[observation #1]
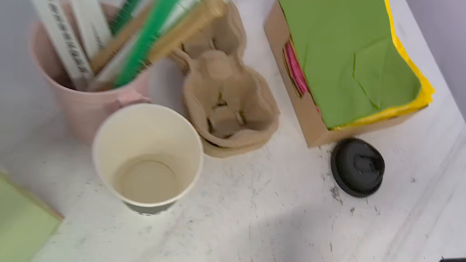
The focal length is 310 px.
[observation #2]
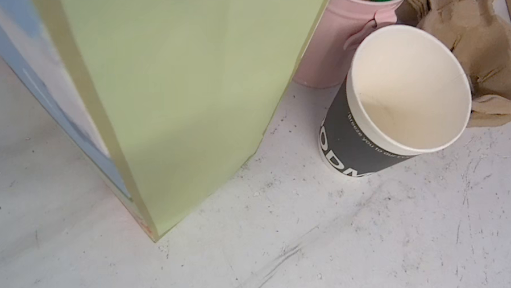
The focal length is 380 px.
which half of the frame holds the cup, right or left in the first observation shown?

left

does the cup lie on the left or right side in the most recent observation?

right

